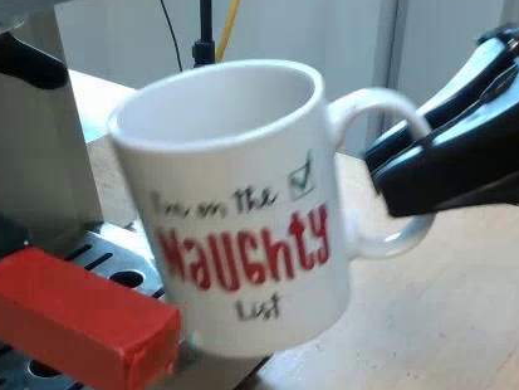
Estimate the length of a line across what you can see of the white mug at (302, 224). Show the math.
Actual size ≈ 11.2 cm
Edges: (243, 60), (337, 318)
Apparent size = √((337 − 243)² + (318 − 60)²) = 275 px
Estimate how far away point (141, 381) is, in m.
0.169
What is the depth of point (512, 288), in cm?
55.0
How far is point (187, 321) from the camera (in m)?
0.311
